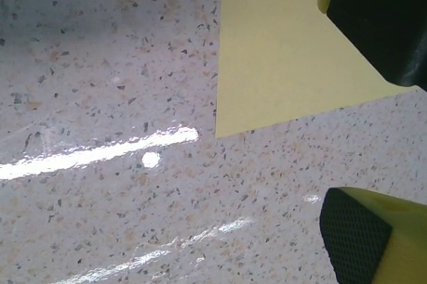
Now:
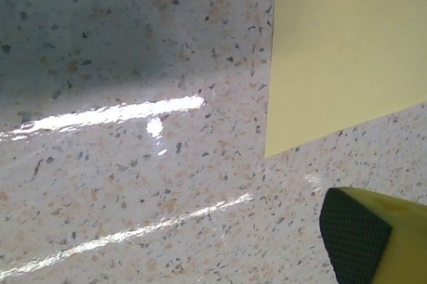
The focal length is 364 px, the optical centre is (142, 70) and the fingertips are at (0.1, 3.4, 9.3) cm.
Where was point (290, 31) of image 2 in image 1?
[236, 29]
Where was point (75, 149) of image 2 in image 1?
[58, 126]
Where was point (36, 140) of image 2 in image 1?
[26, 117]
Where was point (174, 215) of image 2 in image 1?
[146, 188]
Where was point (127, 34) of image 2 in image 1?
[97, 31]
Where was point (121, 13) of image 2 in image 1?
[91, 14]
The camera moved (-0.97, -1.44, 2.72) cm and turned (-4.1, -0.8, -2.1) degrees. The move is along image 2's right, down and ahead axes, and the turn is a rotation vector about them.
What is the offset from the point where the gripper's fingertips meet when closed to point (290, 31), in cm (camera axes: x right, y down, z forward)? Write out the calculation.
Same point in image 1: (236, 29)
Lens distortion: small
Corrected for the turn = (236, 29) rotated by (4.1, 0.8, 2.1) degrees = (244, 6)
Shift in x = 244 − 290 = -46 px
Pixels from centre = 244 − 142 = 102 px
Depth = (focal length × move right − pixels from centre × move ahead) ÷ shift = (364 × (-0.97) − 102 × 2.72) ÷ (-46) = (-353.08 − 277.44) ÷ (-46) = -630.52 ÷ (-46) = 13.7 cm
Right of the camera = (x − centre x) × depth ÷ focal length = (290 − 142) × 13.7 ÷ 364 = 5.6 cm
Down from the camera = (y − centre y) × depth ÷ focal length = (31 − 70) × 13.7 ÷ 364 = -1.5 cm
From the fingertips = (right, down, depth) − fingertips = (5.6, -1.5, 13.7) − (0.1, 3.4, 9.3) = (5.5, -4.9, 4.4) cm
If I closed now, would that point be between the fingertips? no
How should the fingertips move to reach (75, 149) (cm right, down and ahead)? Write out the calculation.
Same point in image 1: (58, 126)
Lens distortion: small
Corrected for the turn = (58, 126) rotated by (4.1, 0.8, 2.1) degrees = (62, 96)
Shift in y = 96 − 149 = -53 px
Pixels from centre = 96 − 70 = 26 px
Depth = (focal length × move down − pixels from centre × move ahead) ÷ shift = (364 × (-1.44) − 26 × 2.72) ÷ (-53) = (-524.16 − 70.72) ÷ (-53) = -594.88 ÷ (-53) = 11.2 cm
Right of the camera = (x − centre x) × depth ÷ focal length = (75 − 142) × 11.2 ÷ 364 = -2.1 cm
Down from the camera = (y − centre y) × depth ÷ focal length = (149 − 70) × 11.2 ÷ 364 = 2.4 cm
From the fingertips = (right, down, depth) − fingertips = (-2.1, 2.4, 11.2) − (0.1, 3.4, 9.3) = (-2.2, -1.0, 1.9) cm
If I closed now, would that point be between the fingertips? no
